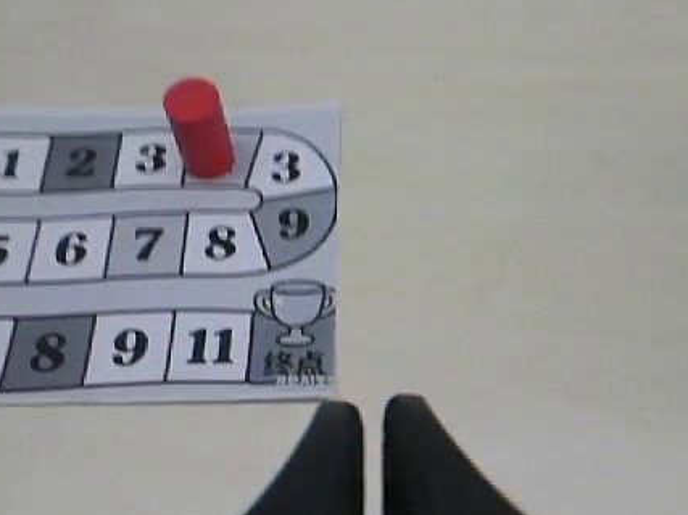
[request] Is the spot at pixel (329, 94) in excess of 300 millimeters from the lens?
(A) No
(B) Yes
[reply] (B)
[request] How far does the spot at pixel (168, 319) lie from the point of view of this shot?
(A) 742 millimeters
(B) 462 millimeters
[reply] (B)
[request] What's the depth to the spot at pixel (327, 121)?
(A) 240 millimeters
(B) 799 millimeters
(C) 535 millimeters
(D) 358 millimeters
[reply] (C)
